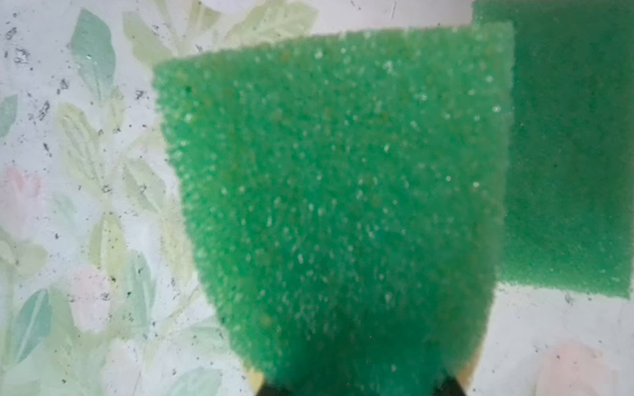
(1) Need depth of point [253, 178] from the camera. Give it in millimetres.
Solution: The camera is 78 mm from point [253, 178].
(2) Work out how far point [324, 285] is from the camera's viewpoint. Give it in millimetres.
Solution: Maybe 81 mm.
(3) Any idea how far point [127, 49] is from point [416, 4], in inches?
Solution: Somewhere around 6.7 in.
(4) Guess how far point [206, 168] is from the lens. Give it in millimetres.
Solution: I'd estimate 80 mm.
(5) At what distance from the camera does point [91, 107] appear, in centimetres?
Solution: That's 26.4 cm.
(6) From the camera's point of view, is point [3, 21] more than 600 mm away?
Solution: No
